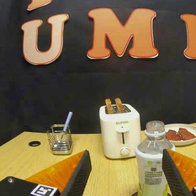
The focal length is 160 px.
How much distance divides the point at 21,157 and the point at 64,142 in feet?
0.562

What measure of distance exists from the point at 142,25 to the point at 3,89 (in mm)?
821

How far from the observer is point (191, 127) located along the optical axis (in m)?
0.515

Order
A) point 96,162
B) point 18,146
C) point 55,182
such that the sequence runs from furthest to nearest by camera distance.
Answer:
point 18,146, point 96,162, point 55,182

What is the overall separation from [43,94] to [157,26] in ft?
2.201

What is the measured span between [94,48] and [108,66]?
0.370 feet

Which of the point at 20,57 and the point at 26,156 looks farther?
the point at 20,57

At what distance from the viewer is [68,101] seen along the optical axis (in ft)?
2.371

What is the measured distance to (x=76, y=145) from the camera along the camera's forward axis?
55.1 centimetres

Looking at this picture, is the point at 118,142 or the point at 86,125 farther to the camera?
the point at 86,125

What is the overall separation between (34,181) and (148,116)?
66.2 cm

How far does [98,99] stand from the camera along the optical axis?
2.299 feet

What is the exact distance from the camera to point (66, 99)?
723mm

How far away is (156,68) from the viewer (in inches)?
25.80

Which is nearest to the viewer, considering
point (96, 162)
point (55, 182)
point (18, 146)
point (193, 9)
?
point (55, 182)

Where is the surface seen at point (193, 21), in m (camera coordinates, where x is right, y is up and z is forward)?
(0.492, 0.470, 0.618)

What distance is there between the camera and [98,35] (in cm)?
65.8

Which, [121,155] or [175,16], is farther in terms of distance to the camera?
[175,16]

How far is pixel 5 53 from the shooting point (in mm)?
739

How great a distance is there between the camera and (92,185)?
1.002ft

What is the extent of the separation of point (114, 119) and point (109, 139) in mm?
69

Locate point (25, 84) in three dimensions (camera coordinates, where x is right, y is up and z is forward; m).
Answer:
(-0.381, 0.071, 0.745)

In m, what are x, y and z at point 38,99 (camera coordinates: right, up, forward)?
(-0.301, -0.012, 0.747)
